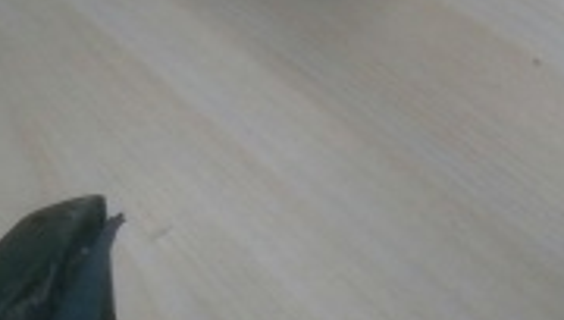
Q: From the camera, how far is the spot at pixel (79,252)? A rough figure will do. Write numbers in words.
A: Nine centimetres.
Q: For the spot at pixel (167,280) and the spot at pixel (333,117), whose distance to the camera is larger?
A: The spot at pixel (333,117).
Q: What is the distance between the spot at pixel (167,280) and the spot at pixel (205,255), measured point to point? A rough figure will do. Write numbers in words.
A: One centimetre.
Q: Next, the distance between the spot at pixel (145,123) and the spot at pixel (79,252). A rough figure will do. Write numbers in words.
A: Nine centimetres.
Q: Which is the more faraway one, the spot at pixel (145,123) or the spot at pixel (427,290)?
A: The spot at pixel (145,123).
